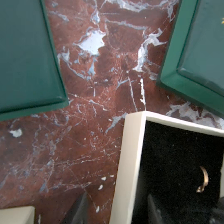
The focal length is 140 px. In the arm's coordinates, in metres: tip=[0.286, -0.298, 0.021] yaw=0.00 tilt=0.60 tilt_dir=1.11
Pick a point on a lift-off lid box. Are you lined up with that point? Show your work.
Lift-off lid box: at (132, 162)
Spot straight below the gripper: (118, 202)
Offset right in the picture ≈ 0.002 m
Offset up in the picture ≈ 0.028 m
Picture right, in the arm's axes = (cos(yaw), sin(yaw)) = (cos(0.00), sin(0.00)) = (1.000, 0.000)
Picture up, in the arm's axes = (-sin(yaw), cos(yaw)) = (0.000, 1.000)
Move = offset right × picture right + offset up × picture up = 0.002 × (1.000, 0.000) + 0.028 × (0.000, 1.000) = (0.002, 0.028) m
Goal = tip + move = (0.286, -0.298) + (0.002, 0.028) = (0.288, -0.270) m
Length of the move = √(0.002² + 0.028²) = 0.028 m
Lined up (within 0.02 m)? 0.028 ≥ 0.02, so no
